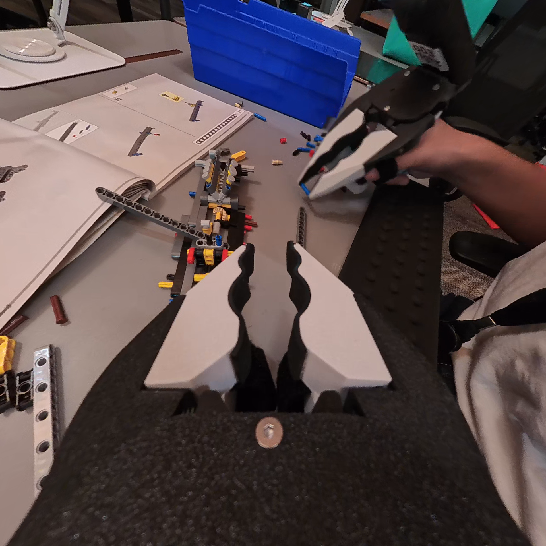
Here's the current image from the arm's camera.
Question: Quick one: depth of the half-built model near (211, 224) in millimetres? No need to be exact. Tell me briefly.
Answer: 232 mm from the camera.

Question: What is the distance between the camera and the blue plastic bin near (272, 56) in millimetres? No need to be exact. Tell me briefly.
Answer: I'd estimate 372 mm.

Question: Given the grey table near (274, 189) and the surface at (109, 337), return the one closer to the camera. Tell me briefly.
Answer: The surface at (109, 337) is closer to the camera.

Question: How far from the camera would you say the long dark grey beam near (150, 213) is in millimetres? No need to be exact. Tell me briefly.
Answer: Maybe 206 mm.

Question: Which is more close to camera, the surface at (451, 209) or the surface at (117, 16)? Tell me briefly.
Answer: The surface at (451, 209) is nearer the lens.

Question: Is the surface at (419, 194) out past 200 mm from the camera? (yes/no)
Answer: yes

